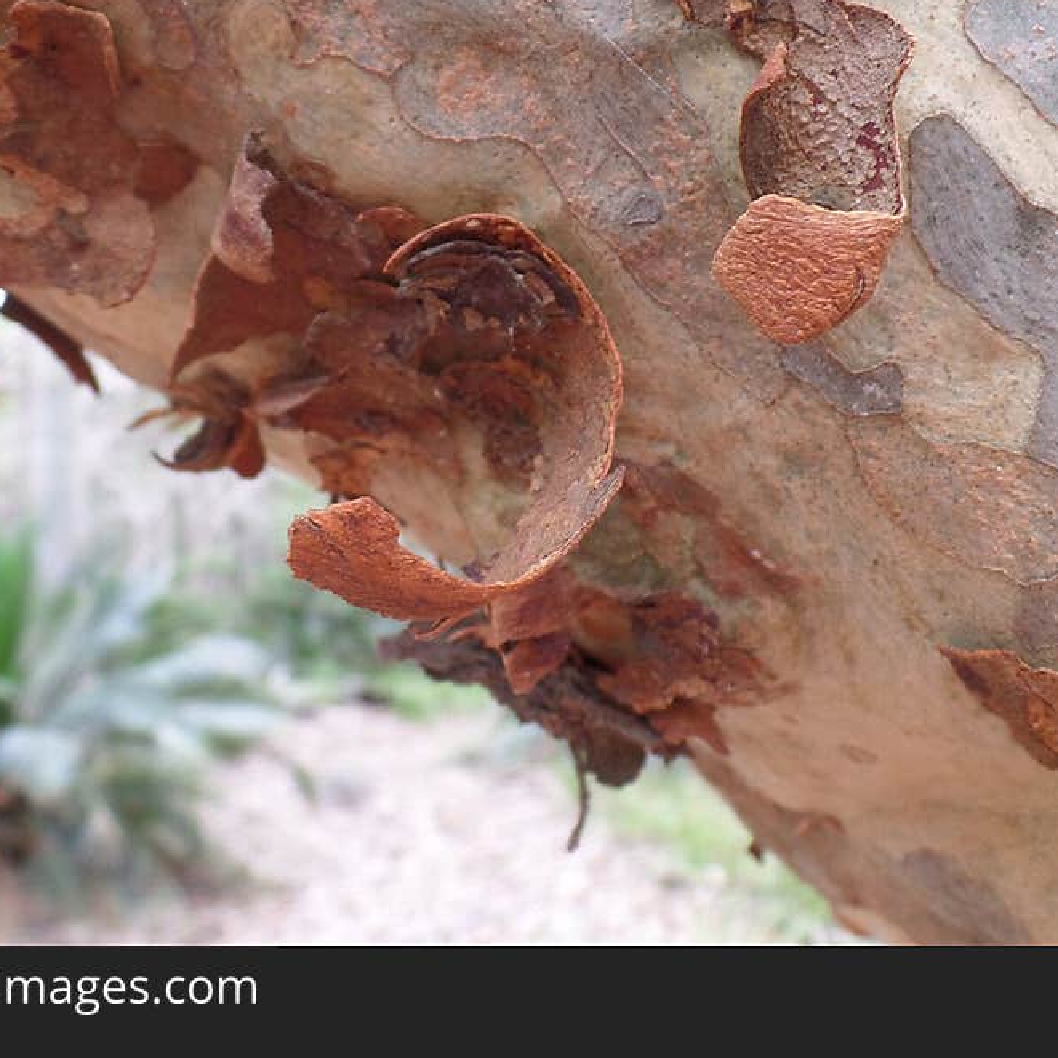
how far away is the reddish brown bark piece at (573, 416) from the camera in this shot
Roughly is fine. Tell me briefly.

The camera is 0.30 m from the reddish brown bark piece at (573, 416).

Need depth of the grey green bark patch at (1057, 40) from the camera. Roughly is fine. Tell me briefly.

Looks like 0.29 m.

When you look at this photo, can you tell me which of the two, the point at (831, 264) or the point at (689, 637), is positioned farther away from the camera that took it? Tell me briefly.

The point at (689, 637), it's more distant.

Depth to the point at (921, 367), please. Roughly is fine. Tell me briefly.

Somewhere near 0.29 m.

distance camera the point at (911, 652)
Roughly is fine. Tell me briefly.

Its depth is about 0.31 m.

